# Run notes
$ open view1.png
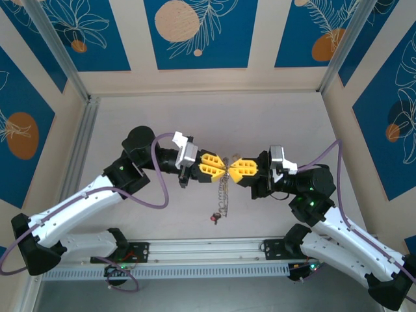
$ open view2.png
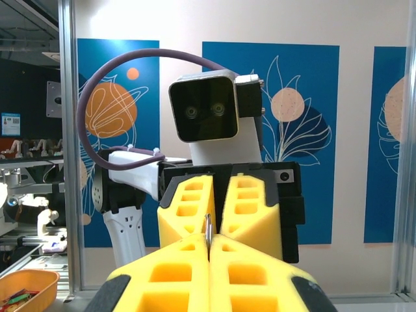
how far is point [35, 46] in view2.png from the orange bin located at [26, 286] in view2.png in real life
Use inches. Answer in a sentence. The 3D distance between the orange bin located at [26, 286] in view2.png and point [35, 46] in view2.png comes to 185.6 inches.
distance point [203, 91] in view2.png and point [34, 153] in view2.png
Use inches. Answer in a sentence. From point [203, 91] in view2.png to point [34, 153] in view2.png it is 34.1 inches.
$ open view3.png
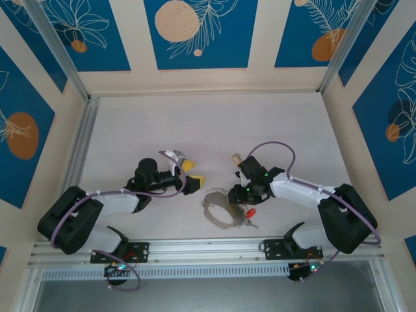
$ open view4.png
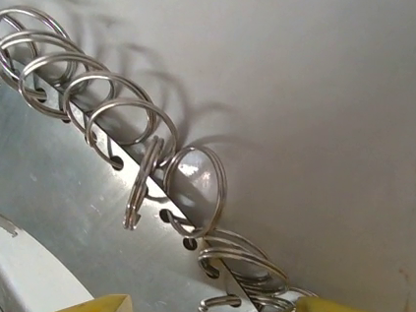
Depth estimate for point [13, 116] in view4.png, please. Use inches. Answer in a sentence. Relative to the camera, point [13, 116] in view4.png sits at a depth of 4.6 inches.
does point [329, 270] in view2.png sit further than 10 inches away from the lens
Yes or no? yes
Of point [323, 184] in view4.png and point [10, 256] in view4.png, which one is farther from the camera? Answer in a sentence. Given point [10, 256] in view4.png and point [323, 184] in view4.png, the farther one from the lens is point [10, 256] in view4.png.
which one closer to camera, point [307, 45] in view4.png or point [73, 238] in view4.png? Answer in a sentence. Of point [307, 45] in view4.png and point [73, 238] in view4.png, the camera is closer to point [307, 45] in view4.png.
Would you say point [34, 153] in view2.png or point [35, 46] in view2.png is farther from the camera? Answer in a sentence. In terms of distance to the camera, between point [34, 153] in view2.png and point [35, 46] in view2.png the larger belongs to point [35, 46] in view2.png.
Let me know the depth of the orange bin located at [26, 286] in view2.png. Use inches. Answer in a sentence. The orange bin located at [26, 286] in view2.png is at a depth of 28.8 inches.
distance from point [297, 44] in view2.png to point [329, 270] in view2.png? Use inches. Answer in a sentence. Between point [297, 44] in view2.png and point [329, 270] in view2.png, the distance is 28.2 inches.
